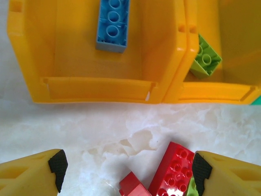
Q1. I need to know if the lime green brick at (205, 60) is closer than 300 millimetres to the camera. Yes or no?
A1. yes

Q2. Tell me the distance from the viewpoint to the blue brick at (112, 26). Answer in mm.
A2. roughly 167 millimetres

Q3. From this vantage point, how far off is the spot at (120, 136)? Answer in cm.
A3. roughly 18.4 centimetres

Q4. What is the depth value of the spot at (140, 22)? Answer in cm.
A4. roughly 20.0 centimetres

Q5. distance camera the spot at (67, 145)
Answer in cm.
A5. roughly 16.9 centimetres

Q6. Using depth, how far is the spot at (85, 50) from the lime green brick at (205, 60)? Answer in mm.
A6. roughly 146 millimetres

